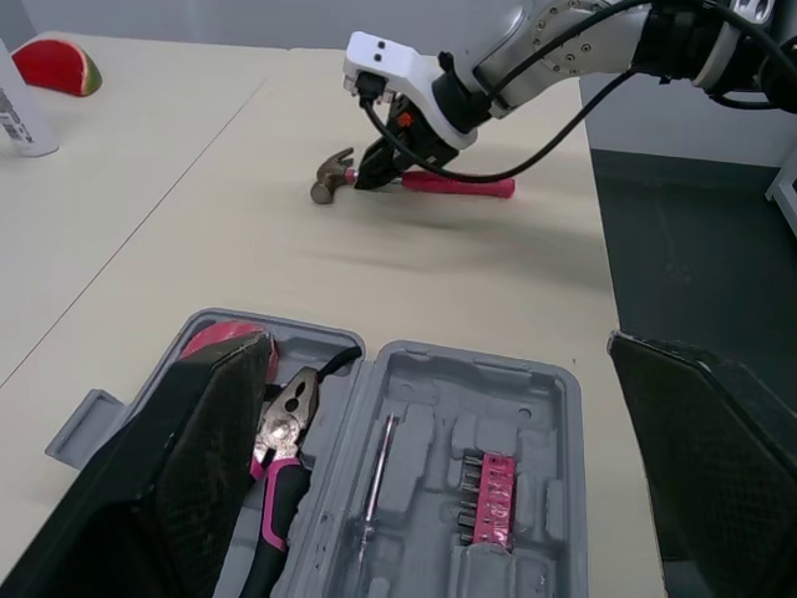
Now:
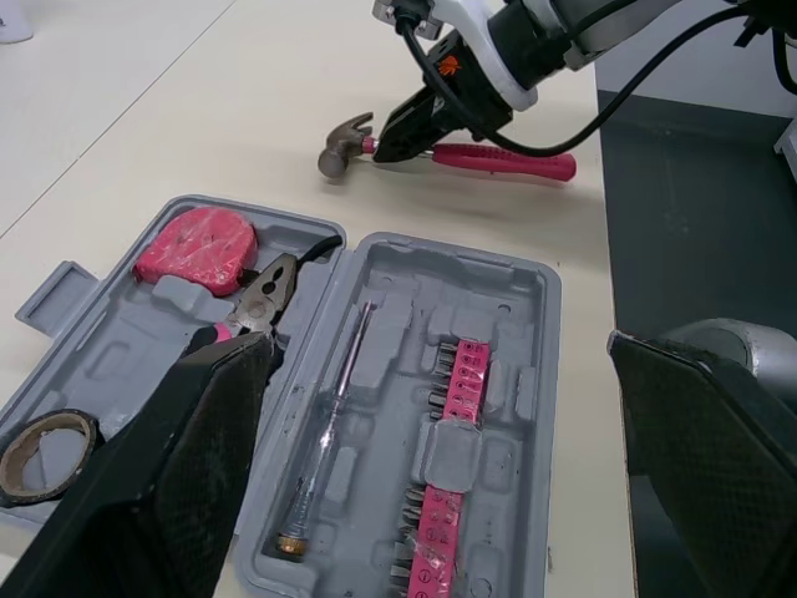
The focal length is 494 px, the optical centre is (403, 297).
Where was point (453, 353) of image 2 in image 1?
[479, 467]
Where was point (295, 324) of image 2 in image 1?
[320, 444]
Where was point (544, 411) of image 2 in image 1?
[576, 530]
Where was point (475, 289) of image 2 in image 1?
[494, 395]
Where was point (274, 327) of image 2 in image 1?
[299, 446]
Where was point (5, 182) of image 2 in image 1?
[31, 299]
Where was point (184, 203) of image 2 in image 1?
[205, 317]
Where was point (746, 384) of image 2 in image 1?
on the gripper
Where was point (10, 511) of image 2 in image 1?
out of view
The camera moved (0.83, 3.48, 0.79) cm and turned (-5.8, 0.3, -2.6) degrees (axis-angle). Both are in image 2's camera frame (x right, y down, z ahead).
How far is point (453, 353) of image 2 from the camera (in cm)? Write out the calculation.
Same point in image 1: (479, 467)
Lens distortion: small
Without the rotation = (479, 467) rotated by (5.8, -0.3, 2.6) degrees = (468, 416)
Shift in y = 416 - 353 = 63 px
Pixels from centre = 416 - 297 = 119 px
Depth = (focal length * move down - pixels from centre * move ahead) / shift = (494 * 3.48 - 119 * 0.79) / 63 = (1719.12 - 94.01) / 63 = 1625.11 / 63 = 25.8 cm
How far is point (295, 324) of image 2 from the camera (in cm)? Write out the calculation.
Same point in image 1: (320, 444)
Lens distortion: small
Without the rotation = (320, 444) rotated by (5.8, -0.3, 2.6) degrees = (314, 387)
Shift in y = 387 - 324 = 63 px
Pixels from centre = 387 - 297 = 90 px
Depth = (focal length * move down - pixels from centre * move ahead) / shift = (494 * 3.48 - 90 * 0.79) / 63 = (1719.12 - 71.1) / 63 = 1648.02 / 63 = 26.2 cm
